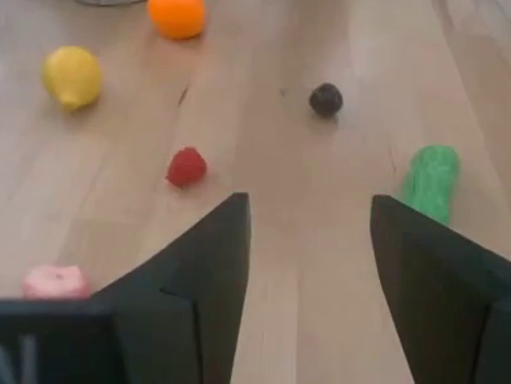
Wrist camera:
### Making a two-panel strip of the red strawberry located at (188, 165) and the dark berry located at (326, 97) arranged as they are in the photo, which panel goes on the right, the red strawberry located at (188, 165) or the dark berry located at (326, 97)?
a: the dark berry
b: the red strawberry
a

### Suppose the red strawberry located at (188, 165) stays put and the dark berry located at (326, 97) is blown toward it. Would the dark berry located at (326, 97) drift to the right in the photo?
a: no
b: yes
a

